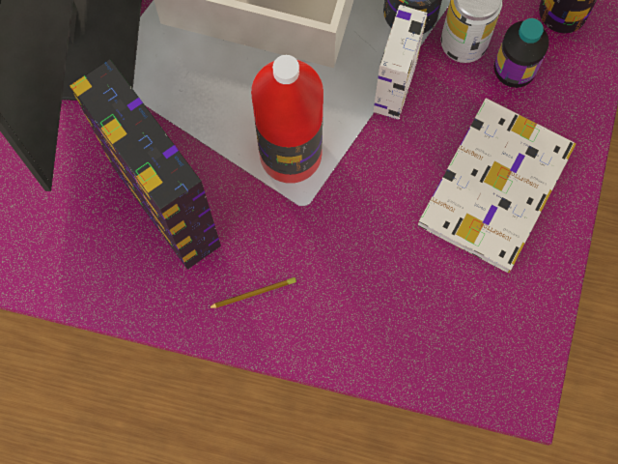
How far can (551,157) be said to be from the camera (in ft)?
5.394

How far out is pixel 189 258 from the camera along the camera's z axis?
1583 mm

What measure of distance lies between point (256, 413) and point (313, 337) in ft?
2.290

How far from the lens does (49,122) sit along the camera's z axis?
1.541 m

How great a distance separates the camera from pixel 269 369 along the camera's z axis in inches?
62.58

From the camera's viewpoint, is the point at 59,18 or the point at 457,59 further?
the point at 457,59

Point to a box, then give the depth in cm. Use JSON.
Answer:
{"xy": [399, 61], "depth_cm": 151.8}

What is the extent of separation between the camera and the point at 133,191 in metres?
1.586

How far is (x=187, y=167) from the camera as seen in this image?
1.345 metres

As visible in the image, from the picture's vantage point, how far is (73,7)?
5.542ft

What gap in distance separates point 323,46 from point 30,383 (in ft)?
3.302

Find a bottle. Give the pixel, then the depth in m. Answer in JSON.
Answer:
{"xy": [521, 53], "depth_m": 1.595}

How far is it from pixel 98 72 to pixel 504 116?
0.592 metres

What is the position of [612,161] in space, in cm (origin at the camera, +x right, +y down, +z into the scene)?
(61.2, -14.1, 238.6)

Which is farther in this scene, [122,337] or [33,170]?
[122,337]

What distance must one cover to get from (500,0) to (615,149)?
0.920 meters

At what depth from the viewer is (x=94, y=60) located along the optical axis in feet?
5.548

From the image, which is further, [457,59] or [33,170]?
[457,59]

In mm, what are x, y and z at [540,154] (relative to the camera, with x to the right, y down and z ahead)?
(321, -108, 1645)
